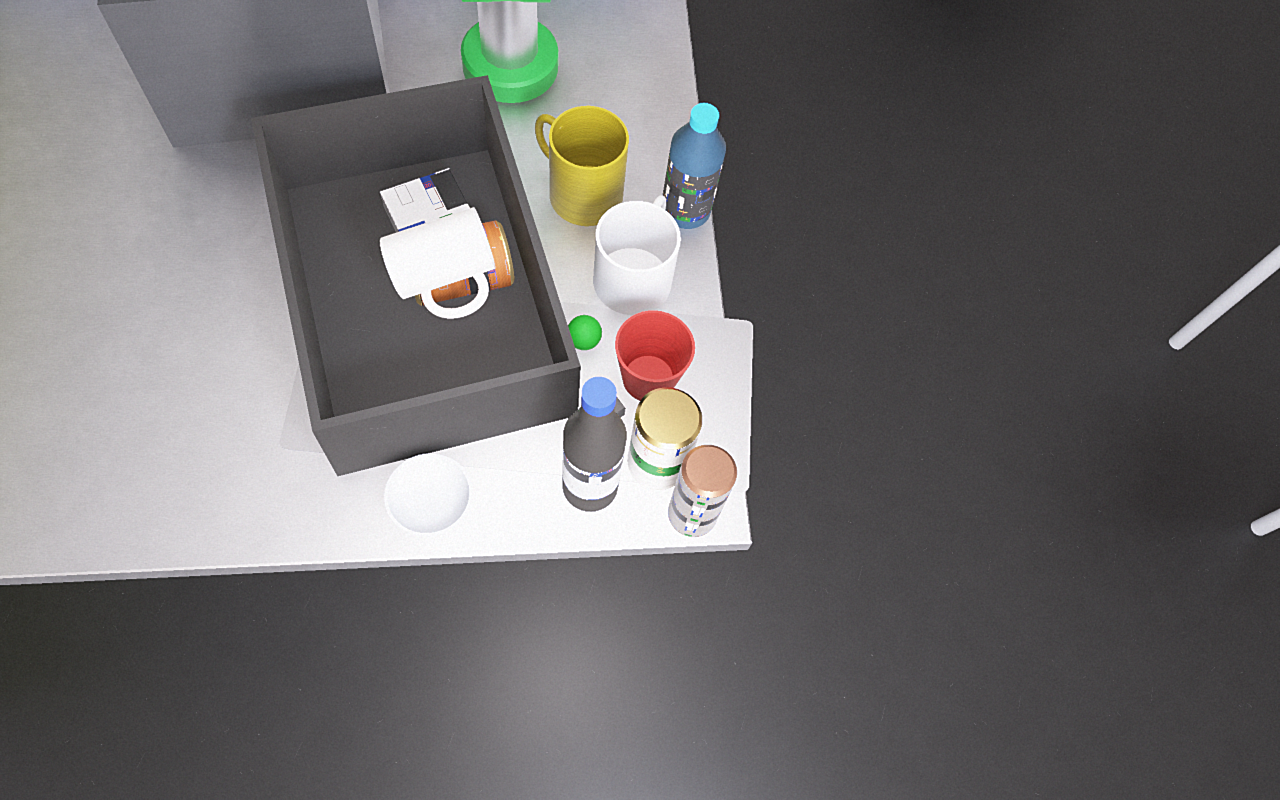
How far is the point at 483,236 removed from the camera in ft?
3.496

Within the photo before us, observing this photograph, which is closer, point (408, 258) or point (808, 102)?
point (408, 258)

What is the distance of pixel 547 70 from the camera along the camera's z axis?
1.250 meters

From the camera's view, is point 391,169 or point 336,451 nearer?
point 336,451

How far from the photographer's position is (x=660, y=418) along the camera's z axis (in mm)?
963

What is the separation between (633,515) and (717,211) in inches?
42.62

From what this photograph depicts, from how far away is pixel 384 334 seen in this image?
43.72 inches

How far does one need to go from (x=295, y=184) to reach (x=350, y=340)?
219mm

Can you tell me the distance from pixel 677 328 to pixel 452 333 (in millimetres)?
254

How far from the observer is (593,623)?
1635 mm

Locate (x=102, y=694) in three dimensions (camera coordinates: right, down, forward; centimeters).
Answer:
(-82.2, 45.1, 153.1)

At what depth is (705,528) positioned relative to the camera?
1.018m

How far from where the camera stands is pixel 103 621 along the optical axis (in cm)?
157.6

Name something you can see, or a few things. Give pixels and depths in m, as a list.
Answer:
- cup (653,351): 1.116 m
- bottle (593,448): 0.905 m

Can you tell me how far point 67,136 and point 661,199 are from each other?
0.716m

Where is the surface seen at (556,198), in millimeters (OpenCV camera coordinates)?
(-98, -237, 1176)

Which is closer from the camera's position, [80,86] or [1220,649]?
[80,86]

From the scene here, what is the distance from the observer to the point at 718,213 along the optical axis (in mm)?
1996
